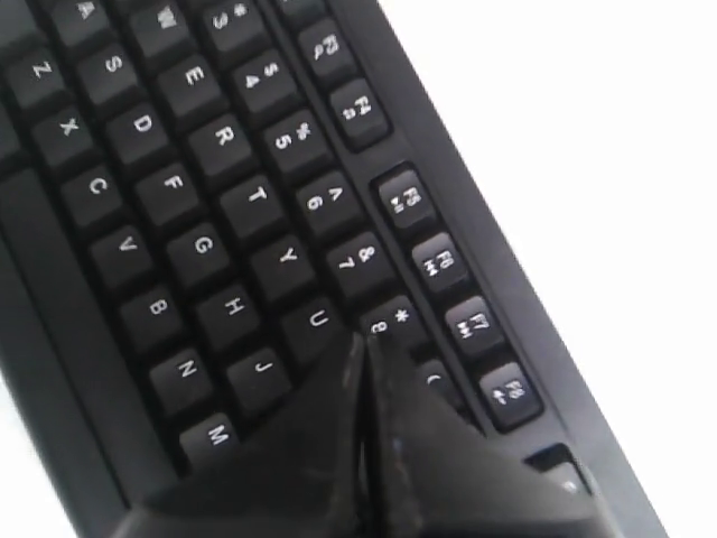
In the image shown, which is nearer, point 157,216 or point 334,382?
point 334,382

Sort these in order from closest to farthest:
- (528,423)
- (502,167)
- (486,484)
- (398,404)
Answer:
(486,484)
(398,404)
(528,423)
(502,167)

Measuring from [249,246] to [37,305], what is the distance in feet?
0.202

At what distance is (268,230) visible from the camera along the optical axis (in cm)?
15.2

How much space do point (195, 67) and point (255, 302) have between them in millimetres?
67

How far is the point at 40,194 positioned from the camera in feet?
0.513

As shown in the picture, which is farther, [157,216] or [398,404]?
[157,216]

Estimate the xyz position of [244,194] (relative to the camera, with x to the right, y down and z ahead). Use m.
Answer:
(-0.031, -0.014, 0.152)

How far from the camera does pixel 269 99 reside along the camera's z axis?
152 millimetres

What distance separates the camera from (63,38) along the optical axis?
0.520ft

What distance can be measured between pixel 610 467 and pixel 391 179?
9.2 centimetres

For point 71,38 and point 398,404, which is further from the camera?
point 71,38

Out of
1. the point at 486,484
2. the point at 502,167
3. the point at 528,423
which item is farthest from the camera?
the point at 502,167

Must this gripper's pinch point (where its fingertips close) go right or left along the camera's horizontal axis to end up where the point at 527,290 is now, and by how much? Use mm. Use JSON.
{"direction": "right", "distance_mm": 43}

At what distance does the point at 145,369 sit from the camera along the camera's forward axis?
0.151 metres

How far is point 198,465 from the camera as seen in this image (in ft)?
0.479

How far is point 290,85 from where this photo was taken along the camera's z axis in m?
0.152

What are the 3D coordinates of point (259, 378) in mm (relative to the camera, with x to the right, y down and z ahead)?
(-26, 35, 148)

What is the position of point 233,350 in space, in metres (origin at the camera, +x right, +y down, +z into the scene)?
(-0.034, 0.028, 0.150)

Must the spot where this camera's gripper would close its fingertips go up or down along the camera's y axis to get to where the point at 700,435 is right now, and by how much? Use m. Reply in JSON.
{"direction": "down", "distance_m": 0.021}

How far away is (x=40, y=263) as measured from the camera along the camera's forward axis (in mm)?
155

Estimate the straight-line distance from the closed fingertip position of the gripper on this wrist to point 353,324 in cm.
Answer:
3.1

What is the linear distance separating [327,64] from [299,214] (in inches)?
1.66

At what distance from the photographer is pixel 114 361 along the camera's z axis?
0.497 feet

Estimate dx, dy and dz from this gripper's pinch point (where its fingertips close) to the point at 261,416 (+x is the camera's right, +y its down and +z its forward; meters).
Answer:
(-0.027, 0.011, 0.027)

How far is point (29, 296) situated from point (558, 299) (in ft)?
0.502
